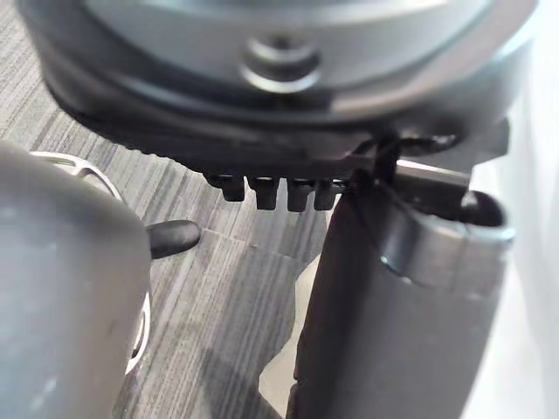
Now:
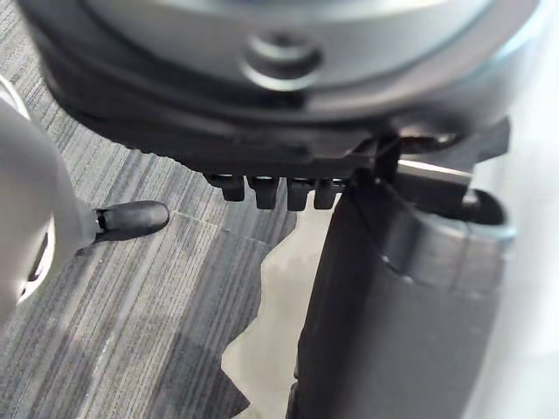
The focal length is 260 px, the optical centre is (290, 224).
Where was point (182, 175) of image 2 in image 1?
[211, 194]
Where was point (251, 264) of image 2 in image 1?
[279, 279]
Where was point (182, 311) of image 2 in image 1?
[214, 327]
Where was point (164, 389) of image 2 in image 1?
[198, 406]
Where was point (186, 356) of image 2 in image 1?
[218, 372]
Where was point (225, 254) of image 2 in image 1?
[254, 269]
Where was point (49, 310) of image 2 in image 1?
hidden
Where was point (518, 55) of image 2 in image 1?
on the gripper
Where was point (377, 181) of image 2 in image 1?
on the gripper
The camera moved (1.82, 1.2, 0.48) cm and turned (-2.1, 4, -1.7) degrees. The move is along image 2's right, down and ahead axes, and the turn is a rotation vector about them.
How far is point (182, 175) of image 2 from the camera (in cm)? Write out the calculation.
Match in image 1: (211, 194)
Lens distortion: small
Corrected for the turn = (211, 194) rotated by (2.1, -4, 1.7) degrees = (191, 181)
Parallax in x = 191 - 182 = 9 px, too small to triangulate
Depth by eye ≈ 57.4 cm
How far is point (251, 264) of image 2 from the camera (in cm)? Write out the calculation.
Match in image 1: (279, 279)
Lens distortion: small
Corrected for the turn = (279, 279) rotated by (2.1, -4, 1.7) degrees = (259, 269)
Parallax in x = 259 - 251 = 8 px, too small to triangulate
Depth by eye ≈ 60.8 cm
